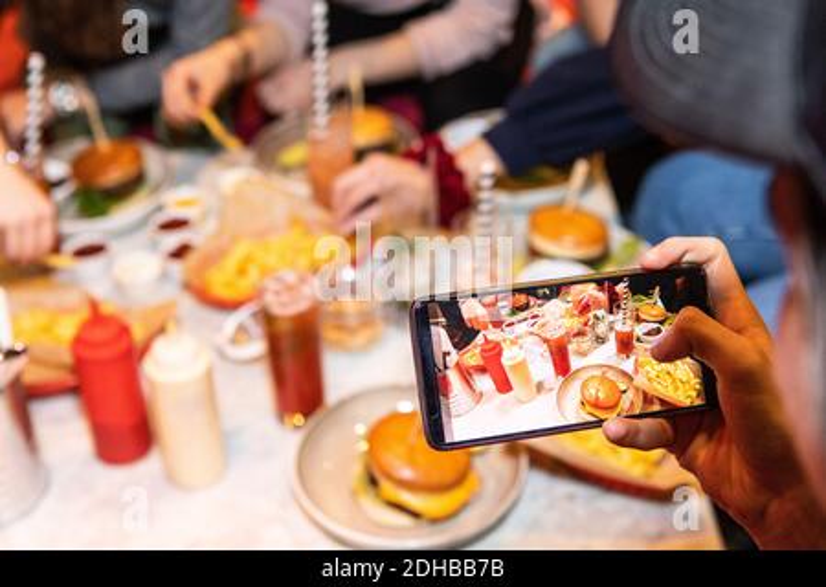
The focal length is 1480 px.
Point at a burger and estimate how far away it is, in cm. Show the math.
Position in the image: (412, 474)
Edges: (366, 454), (468, 501)
Apparent size = √((468 − 366)² + (501 − 454)²) = 112 px
Physical size ≈ 11.6 cm
Distance from the camera = focal length × physical size / apparent size = 1480 × 11.6 / 112 = 153.3 cm
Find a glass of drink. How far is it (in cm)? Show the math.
Position in the image: (294, 345)
Edges: (287, 272), (300, 426)
Apparent size = √((300 − 287)² + (426 − 272)²) = 155 px
Physical size ≈ 16.9 cm
Distance from the camera = focal length × physical size / apparent size = 1480 × 16.9 / 155 = 161.4 cm
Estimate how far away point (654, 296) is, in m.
1.243
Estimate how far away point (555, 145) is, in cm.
206.0
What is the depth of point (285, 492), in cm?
157.9
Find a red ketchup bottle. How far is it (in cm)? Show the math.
Position in the image: (111, 389)
Edges: (94, 307), (125, 463)
Apparent size = √((125 − 94)² + (463 − 307)²) = 159 px
Physical size ≈ 16.9 cm
Distance from the camera = focal length × physical size / apparent size = 1480 × 16.9 / 159 = 157.3 cm
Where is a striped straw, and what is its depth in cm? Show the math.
Position in the image: (485, 226)
Edges: (481, 287), (487, 162)
Apparent size = √((487 − 481)² + (287 − 162)²) = 125 px
Physical size ≈ 14.8 cm
Distance from the camera = focal length × physical size / apparent size = 1480 × 14.8 / 125 = 175.2 cm
